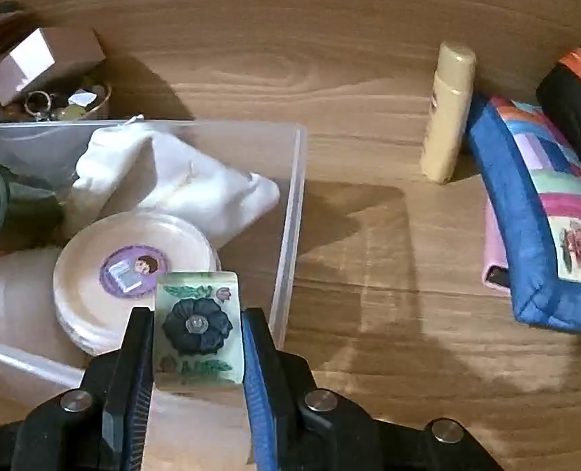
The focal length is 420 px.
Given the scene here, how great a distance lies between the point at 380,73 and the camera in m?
0.306

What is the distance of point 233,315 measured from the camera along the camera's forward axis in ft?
0.387

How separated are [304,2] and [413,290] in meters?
0.211

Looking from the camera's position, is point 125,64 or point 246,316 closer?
point 246,316

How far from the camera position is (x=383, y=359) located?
203mm

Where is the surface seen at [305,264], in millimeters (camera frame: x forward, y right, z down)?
(247, 9, 17)

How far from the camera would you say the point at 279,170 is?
0.234 m

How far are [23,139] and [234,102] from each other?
0.174m

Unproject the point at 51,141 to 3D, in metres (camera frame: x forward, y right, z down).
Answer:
(0.231, -0.150, -0.061)

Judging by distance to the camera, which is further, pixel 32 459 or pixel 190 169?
pixel 190 169

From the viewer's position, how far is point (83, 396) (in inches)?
2.83

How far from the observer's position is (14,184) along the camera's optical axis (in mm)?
142

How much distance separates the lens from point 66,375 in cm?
11.1

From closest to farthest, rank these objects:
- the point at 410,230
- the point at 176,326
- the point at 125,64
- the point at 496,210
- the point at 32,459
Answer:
the point at 32,459, the point at 176,326, the point at 496,210, the point at 410,230, the point at 125,64

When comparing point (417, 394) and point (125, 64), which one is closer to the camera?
point (417, 394)

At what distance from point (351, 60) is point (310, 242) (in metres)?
0.148

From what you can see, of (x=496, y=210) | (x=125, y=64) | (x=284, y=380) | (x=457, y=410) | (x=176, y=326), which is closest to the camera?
(x=284, y=380)

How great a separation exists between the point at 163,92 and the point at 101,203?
177 millimetres

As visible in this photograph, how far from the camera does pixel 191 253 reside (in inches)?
6.37

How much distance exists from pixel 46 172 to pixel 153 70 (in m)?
0.132

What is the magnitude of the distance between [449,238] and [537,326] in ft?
0.277

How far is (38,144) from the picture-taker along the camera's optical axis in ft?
0.767

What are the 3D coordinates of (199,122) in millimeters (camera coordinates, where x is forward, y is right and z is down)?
(222, -49, -63)
